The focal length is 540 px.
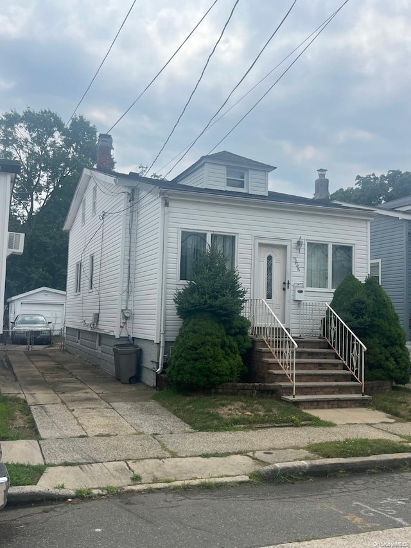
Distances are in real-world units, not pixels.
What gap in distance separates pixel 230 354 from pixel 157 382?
7.10 ft

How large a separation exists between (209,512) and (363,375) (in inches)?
271

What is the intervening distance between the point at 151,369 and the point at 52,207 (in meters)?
34.3

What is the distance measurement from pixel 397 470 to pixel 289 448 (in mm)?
1416

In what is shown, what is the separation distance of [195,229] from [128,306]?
118 inches

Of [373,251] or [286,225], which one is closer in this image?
[286,225]

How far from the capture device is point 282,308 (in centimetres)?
1391

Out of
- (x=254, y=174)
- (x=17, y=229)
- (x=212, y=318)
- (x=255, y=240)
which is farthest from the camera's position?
(x=17, y=229)

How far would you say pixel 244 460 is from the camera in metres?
6.99

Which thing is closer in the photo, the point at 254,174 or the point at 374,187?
the point at 254,174

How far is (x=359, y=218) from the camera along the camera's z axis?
14.7 metres

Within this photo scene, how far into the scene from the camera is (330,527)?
16.0 ft

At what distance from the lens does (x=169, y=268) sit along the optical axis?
41.7 ft

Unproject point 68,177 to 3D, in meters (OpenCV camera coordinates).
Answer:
(-11.43, -8.03, 45.06)

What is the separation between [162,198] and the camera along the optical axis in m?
12.6

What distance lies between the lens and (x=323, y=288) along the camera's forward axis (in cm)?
1434

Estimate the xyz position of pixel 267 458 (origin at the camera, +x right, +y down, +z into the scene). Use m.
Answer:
(0.80, 2.39, 7.01)

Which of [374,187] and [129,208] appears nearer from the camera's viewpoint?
[129,208]

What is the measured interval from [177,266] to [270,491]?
24.2ft

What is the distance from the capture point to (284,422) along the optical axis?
9.03 m

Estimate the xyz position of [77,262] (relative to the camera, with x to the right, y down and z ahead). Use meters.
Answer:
(-5.14, -0.46, 21.69)

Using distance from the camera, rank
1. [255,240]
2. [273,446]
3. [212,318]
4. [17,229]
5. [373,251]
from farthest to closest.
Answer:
[17,229]
[373,251]
[255,240]
[212,318]
[273,446]

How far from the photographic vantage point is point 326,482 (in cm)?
647
